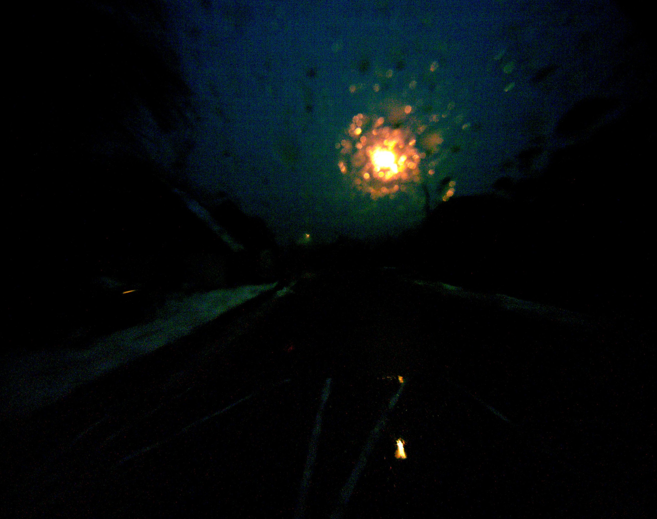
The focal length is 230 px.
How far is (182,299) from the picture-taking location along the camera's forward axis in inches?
422

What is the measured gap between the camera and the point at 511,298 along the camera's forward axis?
325 inches

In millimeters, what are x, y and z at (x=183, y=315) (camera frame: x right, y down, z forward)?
(-4219, 1537, 6636)

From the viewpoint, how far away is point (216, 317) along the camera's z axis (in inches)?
256

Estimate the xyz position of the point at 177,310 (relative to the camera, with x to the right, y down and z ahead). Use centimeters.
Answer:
(-519, 165, 788)

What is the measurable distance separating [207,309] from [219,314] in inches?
38.0

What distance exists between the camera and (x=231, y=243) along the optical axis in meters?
15.9

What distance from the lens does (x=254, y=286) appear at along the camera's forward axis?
16.9 metres

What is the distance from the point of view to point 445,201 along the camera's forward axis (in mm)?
36611

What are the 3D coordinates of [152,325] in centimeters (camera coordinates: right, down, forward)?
(-424, 151, 551)

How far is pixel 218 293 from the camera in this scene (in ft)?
42.2

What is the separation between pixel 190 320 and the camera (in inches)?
239

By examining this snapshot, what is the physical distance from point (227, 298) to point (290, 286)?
5.82m

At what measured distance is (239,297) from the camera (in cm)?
981

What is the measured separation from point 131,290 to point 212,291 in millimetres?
9763
